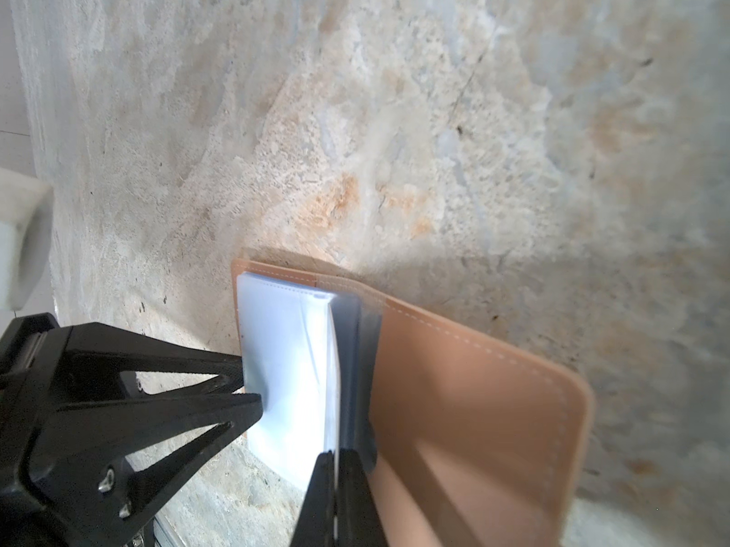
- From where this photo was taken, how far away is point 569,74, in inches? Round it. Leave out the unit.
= 3
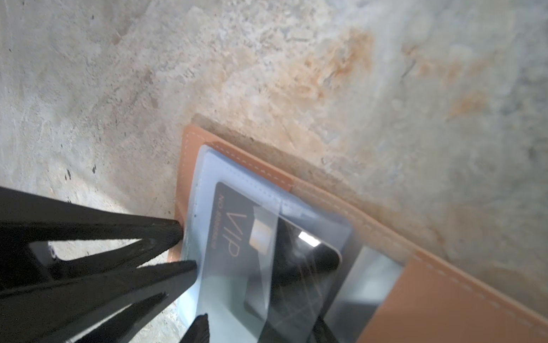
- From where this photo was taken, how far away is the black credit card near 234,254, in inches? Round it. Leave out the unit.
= 4
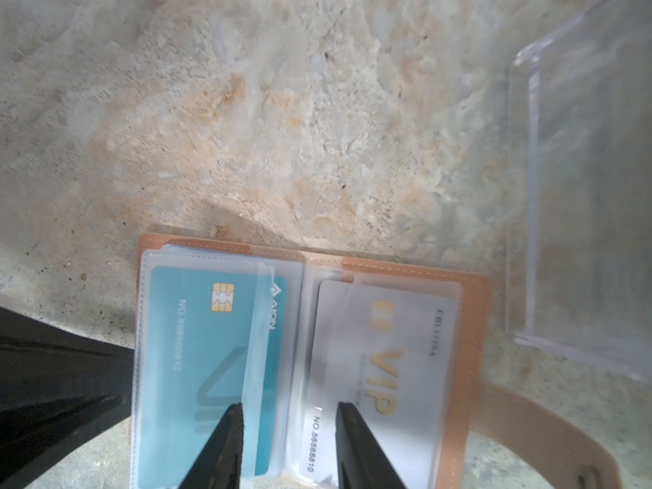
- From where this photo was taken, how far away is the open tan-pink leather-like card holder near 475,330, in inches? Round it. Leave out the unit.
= 5
